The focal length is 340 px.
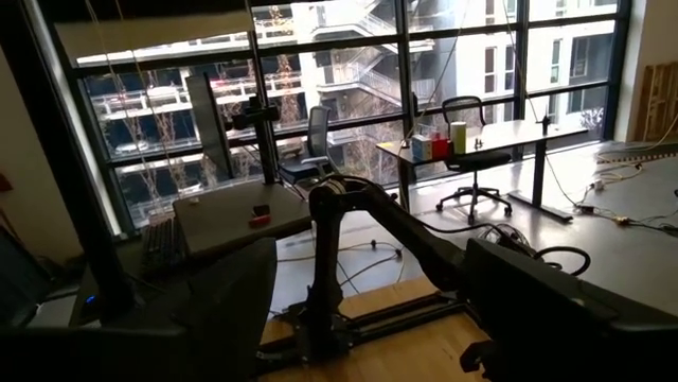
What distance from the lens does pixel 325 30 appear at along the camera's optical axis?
3.65 metres

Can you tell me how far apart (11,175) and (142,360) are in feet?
13.26

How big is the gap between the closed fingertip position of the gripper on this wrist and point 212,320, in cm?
5.8

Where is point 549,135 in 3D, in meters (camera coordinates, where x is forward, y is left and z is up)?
(2.667, -1.593, 0.434)

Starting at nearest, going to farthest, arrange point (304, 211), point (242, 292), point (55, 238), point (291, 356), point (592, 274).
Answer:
point (242, 292) → point (291, 356) → point (304, 211) → point (592, 274) → point (55, 238)

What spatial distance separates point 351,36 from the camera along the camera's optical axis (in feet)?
12.29

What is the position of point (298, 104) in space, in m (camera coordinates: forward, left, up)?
(3.793, 0.523, 0.953)

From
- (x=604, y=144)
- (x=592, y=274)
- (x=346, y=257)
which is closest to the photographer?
(x=592, y=274)

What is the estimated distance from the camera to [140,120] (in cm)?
340.0

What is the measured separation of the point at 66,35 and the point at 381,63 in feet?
9.96

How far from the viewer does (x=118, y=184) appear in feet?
11.42

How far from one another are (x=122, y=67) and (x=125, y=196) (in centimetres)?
128.3

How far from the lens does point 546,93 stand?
4.61 m

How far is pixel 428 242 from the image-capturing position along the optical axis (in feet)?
1.93

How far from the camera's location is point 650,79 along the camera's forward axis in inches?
180.39

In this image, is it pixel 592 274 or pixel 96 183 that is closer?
pixel 592 274

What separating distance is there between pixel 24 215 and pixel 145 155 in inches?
43.33

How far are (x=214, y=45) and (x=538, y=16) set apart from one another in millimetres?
3878

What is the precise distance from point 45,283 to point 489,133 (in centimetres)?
400.3

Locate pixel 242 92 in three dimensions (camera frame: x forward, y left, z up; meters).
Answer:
(3.567, 1.079, 1.020)

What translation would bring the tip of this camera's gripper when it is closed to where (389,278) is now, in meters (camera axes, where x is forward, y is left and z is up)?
(2.405, -0.310, -0.623)

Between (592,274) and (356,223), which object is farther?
(356,223)

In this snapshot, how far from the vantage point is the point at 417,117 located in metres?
4.14

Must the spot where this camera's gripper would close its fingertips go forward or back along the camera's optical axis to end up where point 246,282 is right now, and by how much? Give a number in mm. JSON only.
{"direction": "back", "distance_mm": 30}

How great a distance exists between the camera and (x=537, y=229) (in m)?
2.92

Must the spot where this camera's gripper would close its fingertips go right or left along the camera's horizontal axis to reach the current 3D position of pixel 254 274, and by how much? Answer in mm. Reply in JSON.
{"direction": "left", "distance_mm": 33}

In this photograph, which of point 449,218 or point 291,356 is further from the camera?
point 449,218
